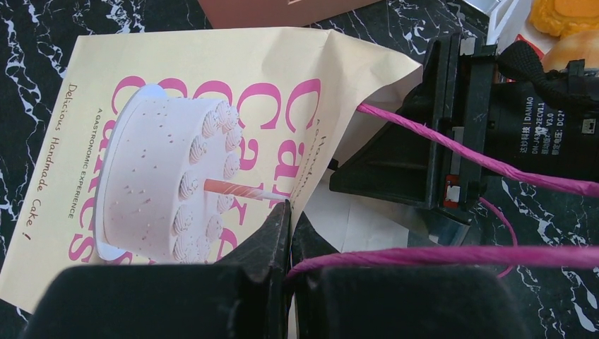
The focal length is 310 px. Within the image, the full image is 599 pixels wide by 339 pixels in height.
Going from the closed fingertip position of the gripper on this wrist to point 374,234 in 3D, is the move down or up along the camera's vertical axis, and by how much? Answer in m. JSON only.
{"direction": "down", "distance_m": 0.039}

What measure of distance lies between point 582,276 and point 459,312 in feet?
1.17

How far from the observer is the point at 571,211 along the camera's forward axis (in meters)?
0.28

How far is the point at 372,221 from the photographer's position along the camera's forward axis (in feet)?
0.93

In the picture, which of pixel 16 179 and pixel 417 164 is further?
pixel 16 179

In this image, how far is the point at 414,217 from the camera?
0.885ft

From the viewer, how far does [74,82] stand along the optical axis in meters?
0.35

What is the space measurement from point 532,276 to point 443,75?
9.14 inches

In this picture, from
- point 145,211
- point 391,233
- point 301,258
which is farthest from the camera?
point 391,233

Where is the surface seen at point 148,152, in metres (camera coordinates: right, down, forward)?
(-0.074, -0.010, 0.154)

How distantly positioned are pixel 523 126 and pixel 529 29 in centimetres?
24.0

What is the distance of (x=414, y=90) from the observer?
0.18 meters

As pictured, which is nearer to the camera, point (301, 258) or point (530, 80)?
point (301, 258)

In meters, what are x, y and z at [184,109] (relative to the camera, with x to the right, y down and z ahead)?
(-0.058, -0.033, 0.162)

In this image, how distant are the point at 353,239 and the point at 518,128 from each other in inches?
6.45

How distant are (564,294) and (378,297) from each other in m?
0.35

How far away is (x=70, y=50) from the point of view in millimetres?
371

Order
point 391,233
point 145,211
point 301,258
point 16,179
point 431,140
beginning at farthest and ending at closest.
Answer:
point 16,179 → point 391,233 → point 431,140 → point 145,211 → point 301,258

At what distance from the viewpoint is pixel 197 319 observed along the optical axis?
3.1cm

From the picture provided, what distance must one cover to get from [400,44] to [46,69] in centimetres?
42.2

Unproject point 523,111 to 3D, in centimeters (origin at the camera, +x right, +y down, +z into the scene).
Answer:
(11.9, -3.1, 15.7)

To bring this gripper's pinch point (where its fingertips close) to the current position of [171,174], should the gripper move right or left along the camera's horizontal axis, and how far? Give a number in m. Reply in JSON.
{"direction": "left", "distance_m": 0.058}

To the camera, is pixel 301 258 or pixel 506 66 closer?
pixel 301 258

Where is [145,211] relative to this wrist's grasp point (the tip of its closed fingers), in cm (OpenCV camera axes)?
(-7.2, 0.1, 0.2)

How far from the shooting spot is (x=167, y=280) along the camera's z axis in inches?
1.33

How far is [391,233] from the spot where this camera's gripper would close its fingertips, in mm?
165

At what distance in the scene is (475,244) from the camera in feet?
0.94
